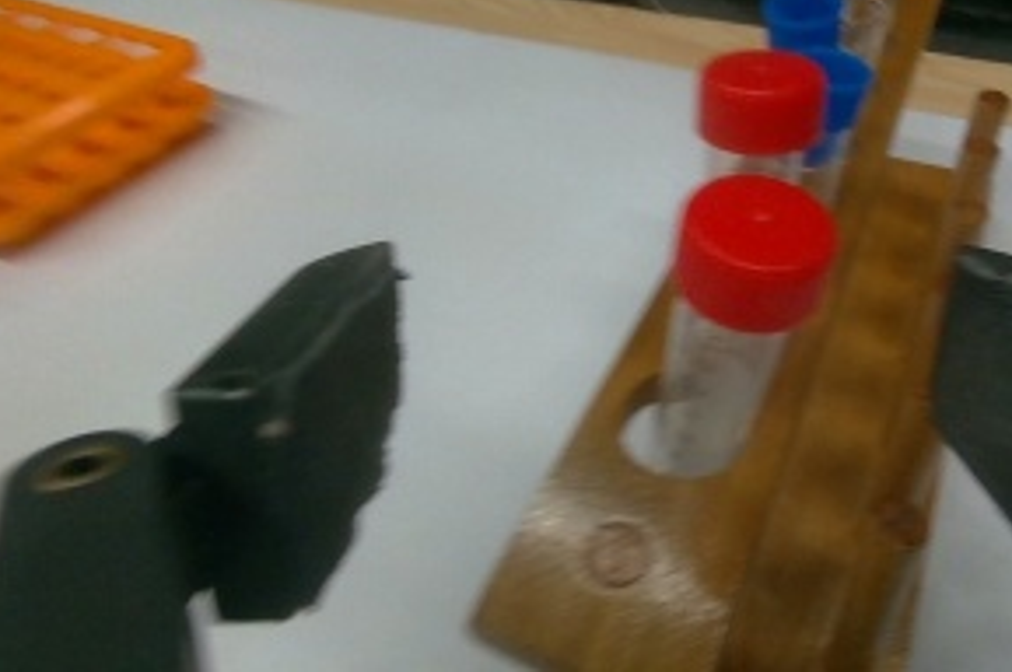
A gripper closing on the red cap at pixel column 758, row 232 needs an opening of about 1.9 cm.
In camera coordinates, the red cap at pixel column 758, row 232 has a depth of 9.6 cm.
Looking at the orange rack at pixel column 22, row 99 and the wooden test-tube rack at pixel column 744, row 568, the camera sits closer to the wooden test-tube rack.
